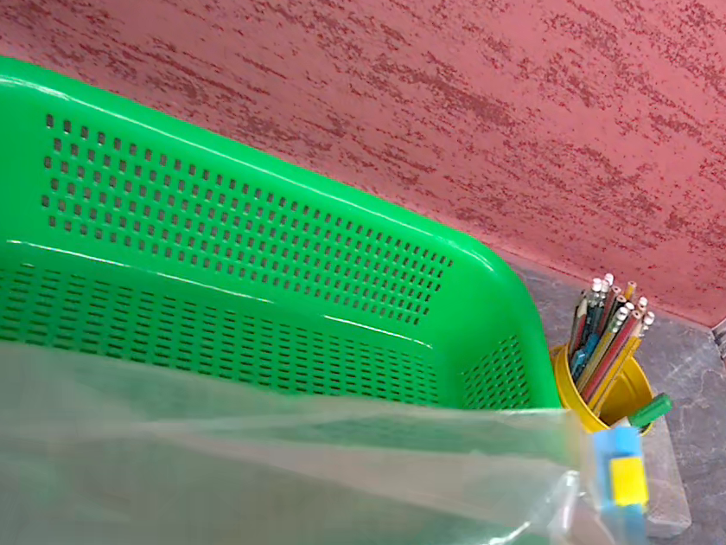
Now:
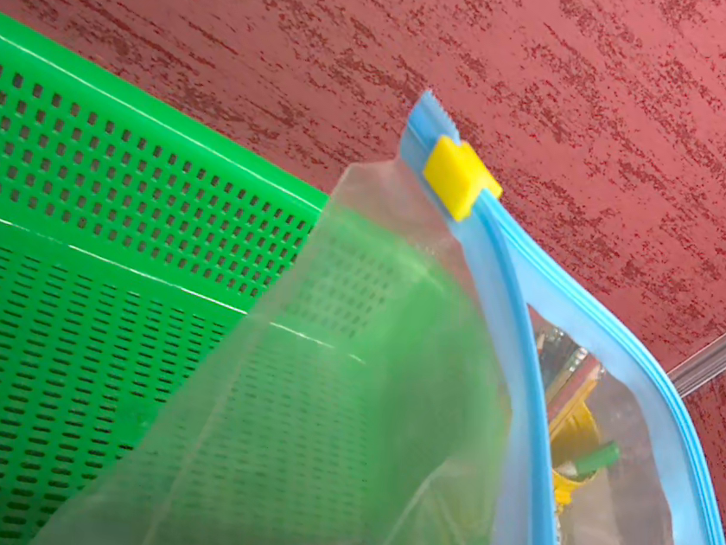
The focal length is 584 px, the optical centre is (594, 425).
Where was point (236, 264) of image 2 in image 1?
[309, 273]
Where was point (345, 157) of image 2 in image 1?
[392, 156]
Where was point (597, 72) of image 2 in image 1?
[617, 30]
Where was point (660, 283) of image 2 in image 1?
[707, 230]
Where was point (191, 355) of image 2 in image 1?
[283, 359]
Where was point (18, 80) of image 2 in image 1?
[118, 143]
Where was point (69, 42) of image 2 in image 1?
[149, 95]
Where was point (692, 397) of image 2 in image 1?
out of view
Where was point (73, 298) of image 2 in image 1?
[184, 322]
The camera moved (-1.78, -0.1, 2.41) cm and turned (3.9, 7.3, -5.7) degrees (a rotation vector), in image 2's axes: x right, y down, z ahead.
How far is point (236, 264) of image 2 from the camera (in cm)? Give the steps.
Same point in image 1: (309, 273)
Lens distortion: small, but non-square pixels can throw off triangulation
Depth by eye ≈ 38.7 cm
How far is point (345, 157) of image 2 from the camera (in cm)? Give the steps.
Same point in image 1: (392, 156)
Lens distortion: small, but non-square pixels can throw off triangulation
Depth by eye ≈ 51.7 cm
